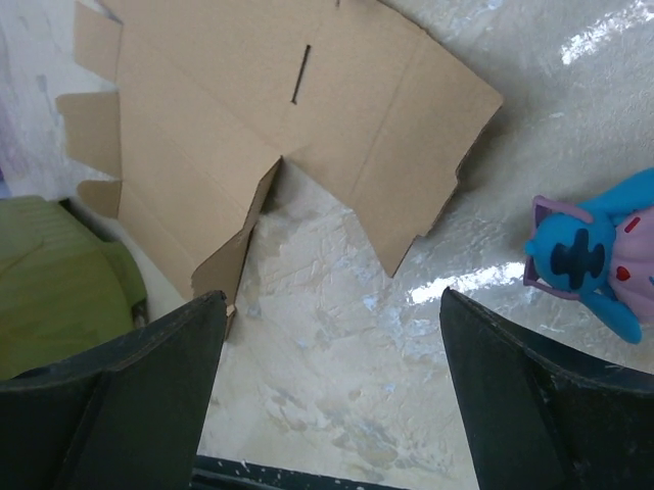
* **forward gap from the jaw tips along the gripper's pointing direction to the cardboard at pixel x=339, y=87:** 0.10m
